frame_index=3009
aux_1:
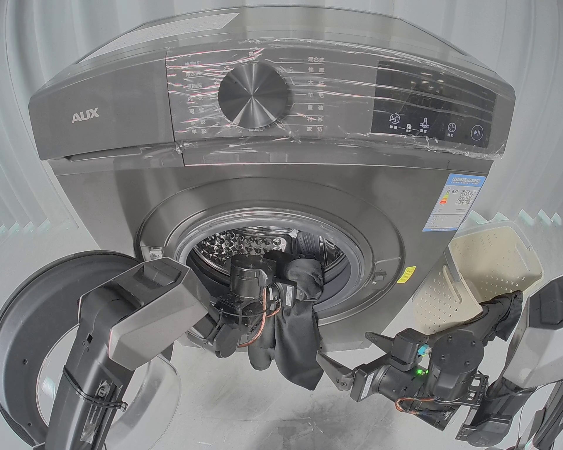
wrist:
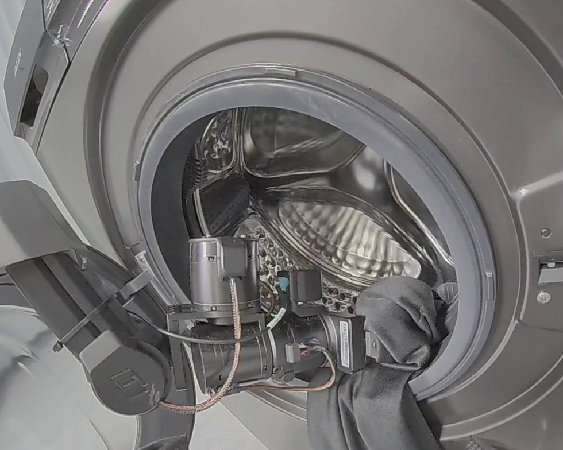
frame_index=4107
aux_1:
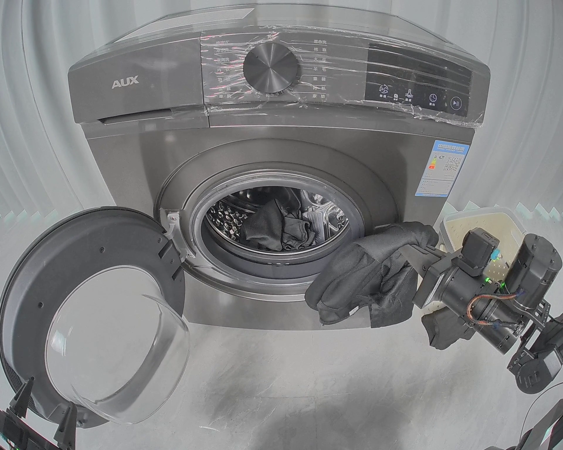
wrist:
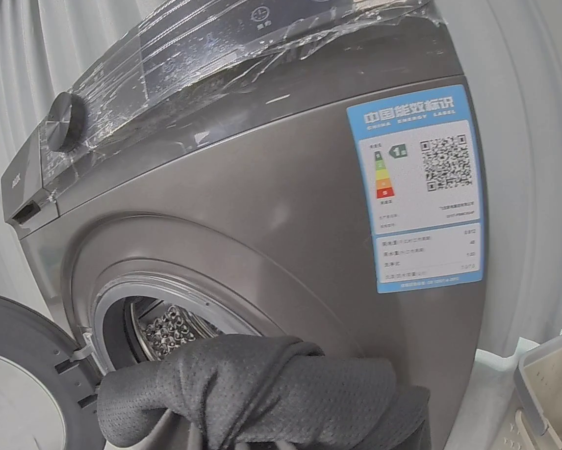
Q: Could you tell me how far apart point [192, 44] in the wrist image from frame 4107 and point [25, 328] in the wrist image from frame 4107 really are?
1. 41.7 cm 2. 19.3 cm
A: 1.
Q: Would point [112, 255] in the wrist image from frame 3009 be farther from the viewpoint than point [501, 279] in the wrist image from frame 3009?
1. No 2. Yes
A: 2.
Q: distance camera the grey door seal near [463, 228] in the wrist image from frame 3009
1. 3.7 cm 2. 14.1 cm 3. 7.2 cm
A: 2.
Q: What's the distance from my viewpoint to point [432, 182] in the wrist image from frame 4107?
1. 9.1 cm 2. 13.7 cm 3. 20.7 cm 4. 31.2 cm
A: 2.
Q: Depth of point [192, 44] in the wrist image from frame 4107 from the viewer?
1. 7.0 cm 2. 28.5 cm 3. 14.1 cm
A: 3.
